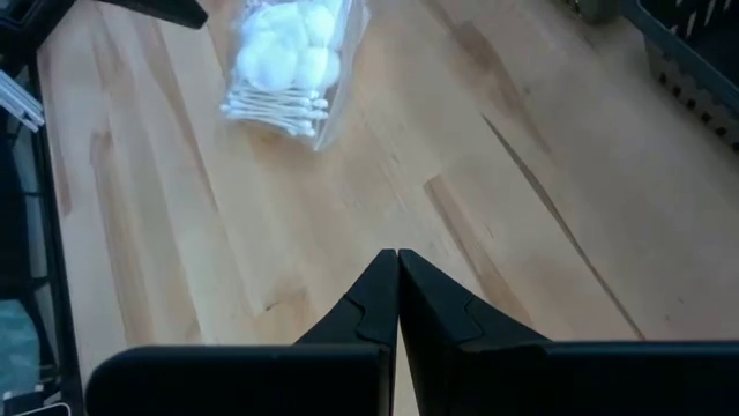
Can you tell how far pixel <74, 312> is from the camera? 323 mm
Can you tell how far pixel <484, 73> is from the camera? 191 mm
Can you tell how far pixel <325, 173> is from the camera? 226 mm
